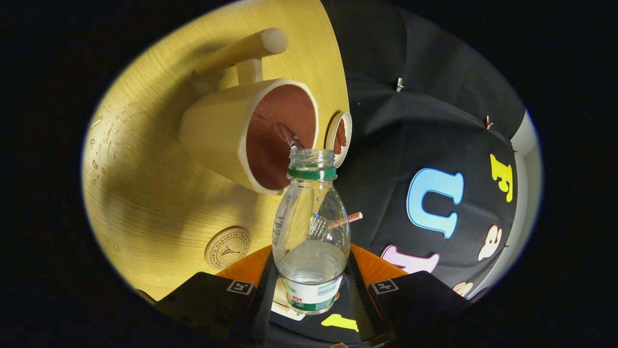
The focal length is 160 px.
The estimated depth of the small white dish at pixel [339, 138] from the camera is 518 millimetres.
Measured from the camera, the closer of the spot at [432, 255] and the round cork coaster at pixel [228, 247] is the round cork coaster at pixel [228, 247].
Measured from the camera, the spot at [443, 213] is 472 millimetres away.
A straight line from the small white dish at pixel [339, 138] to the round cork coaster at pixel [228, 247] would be 482 millimetres long.
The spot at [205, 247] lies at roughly 164 millimetres from the camera.
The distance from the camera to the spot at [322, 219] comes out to 97 millimetres.
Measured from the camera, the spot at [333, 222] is 98 millimetres away.
